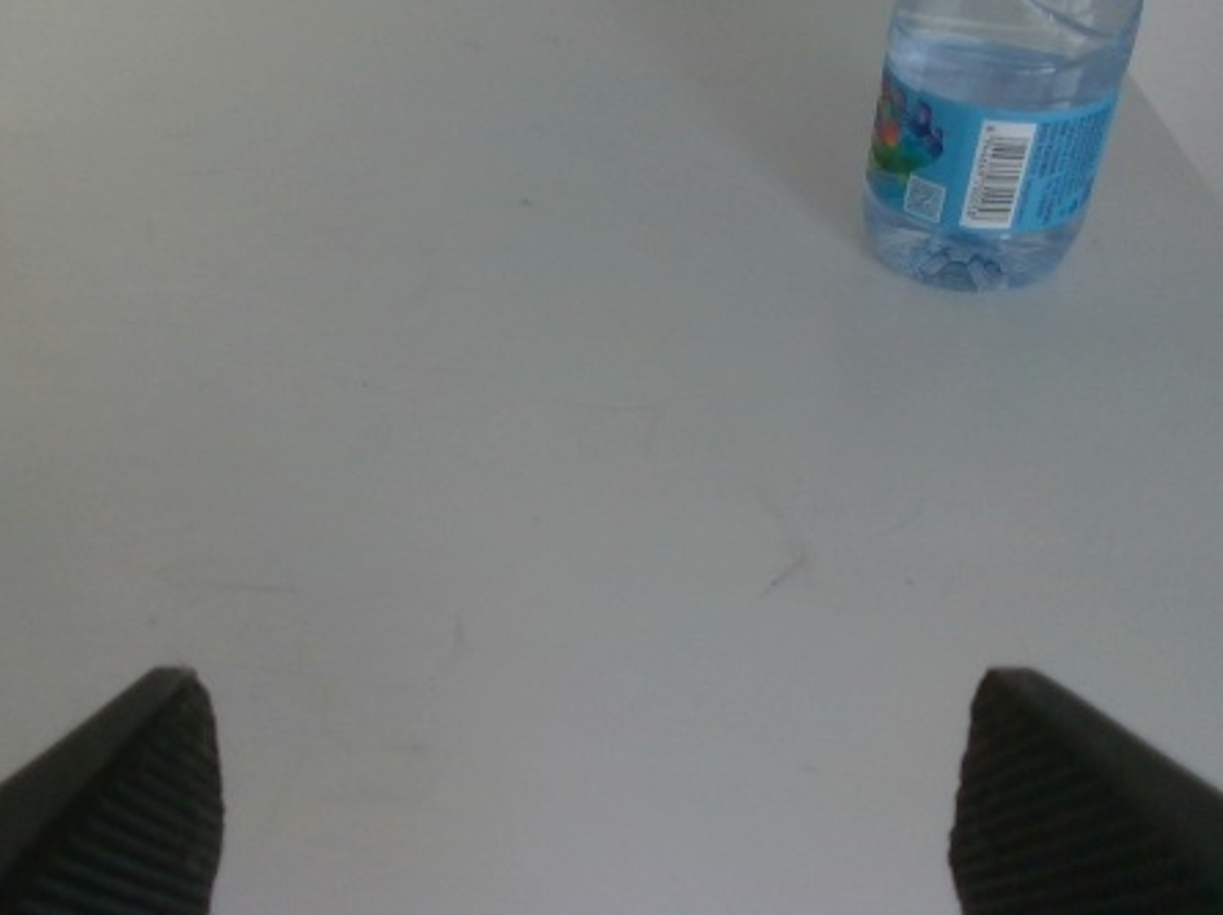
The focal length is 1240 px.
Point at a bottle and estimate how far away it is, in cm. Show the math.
Location: (1018, 6)
Edges: (883, 81), (1111, 117)
Apparent size = √((1111 - 883)² + (117 - 81)²) = 231 px
Real size ≈ 6.0 cm
Distance = focal length × real size / apparent size = 1240 × 6.0 / 231 = 32.2 cm
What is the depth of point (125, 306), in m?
0.377
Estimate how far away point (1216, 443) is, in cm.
32.4
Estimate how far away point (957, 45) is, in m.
0.329
